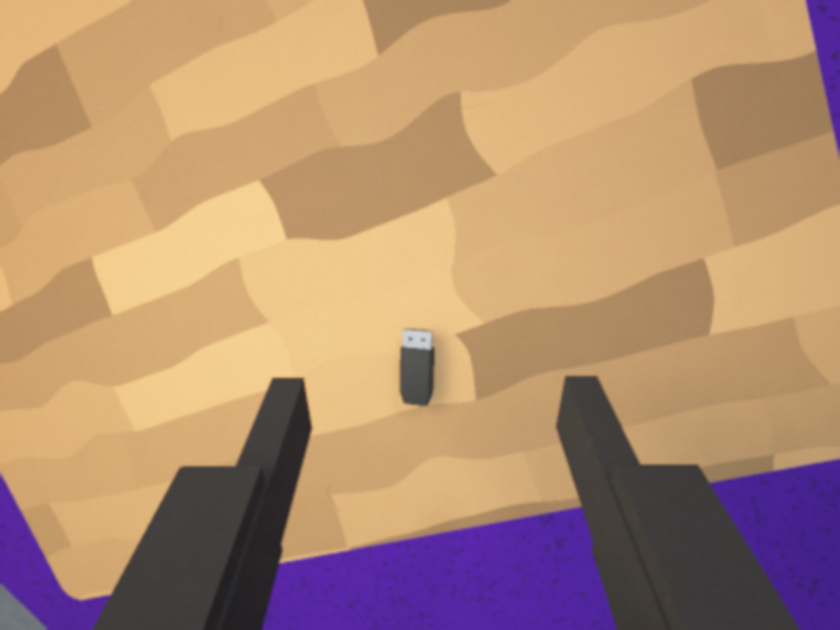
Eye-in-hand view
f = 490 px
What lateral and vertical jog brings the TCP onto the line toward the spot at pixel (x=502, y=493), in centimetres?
right by 3.8 centimeters, down by 9.8 centimeters
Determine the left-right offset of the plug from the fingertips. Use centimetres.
left by 0.6 centimeters
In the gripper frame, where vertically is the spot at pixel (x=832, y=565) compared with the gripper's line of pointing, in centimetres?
down by 10.5 centimeters
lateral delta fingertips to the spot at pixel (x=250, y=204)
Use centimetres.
left by 9.1 centimeters
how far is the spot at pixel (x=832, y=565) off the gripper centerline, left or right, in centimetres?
right by 18.8 centimeters
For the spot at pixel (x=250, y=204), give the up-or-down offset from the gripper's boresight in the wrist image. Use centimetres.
up by 3.3 centimeters
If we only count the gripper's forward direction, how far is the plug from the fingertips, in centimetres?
6.1 centimeters
